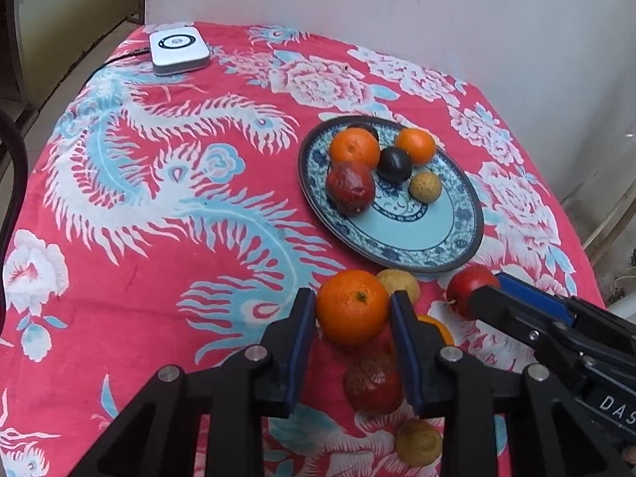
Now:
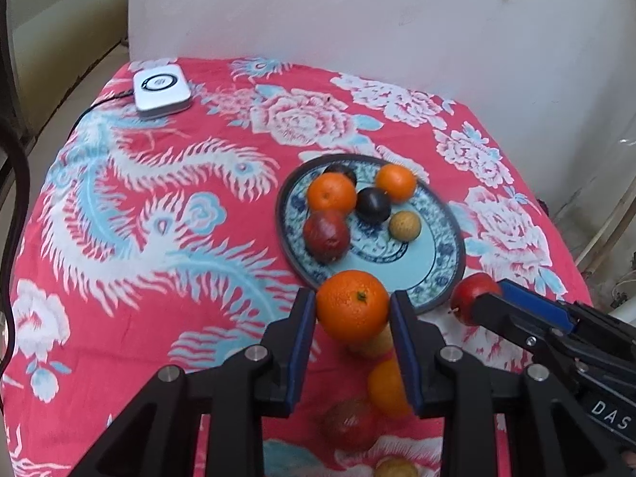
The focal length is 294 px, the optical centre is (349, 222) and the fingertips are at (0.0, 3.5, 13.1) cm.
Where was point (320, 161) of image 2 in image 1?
[341, 121]
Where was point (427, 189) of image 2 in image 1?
[445, 156]
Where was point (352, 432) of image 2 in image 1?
[375, 391]
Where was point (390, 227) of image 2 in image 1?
[411, 187]
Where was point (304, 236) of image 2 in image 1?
[327, 188]
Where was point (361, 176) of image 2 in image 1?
[381, 139]
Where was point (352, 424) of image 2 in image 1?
[377, 381]
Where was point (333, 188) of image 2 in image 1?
[357, 142]
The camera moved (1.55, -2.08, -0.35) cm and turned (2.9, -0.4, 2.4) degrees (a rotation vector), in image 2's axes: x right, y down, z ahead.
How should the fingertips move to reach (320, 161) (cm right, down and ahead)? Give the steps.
In image 1: (341, 121)
Lens distortion: too large to triangulate
Depth ≈ 23.5 cm
Right of the camera = (x - centre x) * depth / focal length = (320 - 349) * 23.5 / 294 = -2.3 cm
Down from the camera = (y - centre y) * depth / focal length = (161 - 222) * 23.5 / 294 = -4.9 cm
From the fingertips = (right, down, depth) - fingertips = (-2.3, -4.9, 23.5) - (0.0, 3.5, 13.1) = (-2.3, -8.4, 10.4) cm
Is that point where the fingertips would close? no
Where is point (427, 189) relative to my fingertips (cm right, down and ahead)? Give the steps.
In image 1: (445, 156)
Lens distortion: too large to triangulate
Depth ≈ 25.7 cm
Right of the camera ≈ 7.1 cm
Down from the camera ≈ -3.0 cm
From the fingertips = (right, down, depth) - fingertips = (7.1, -3.0, 25.7) - (0.0, 3.5, 13.1) = (7.1, -6.5, 12.6) cm
Is that point where the fingertips would close? no
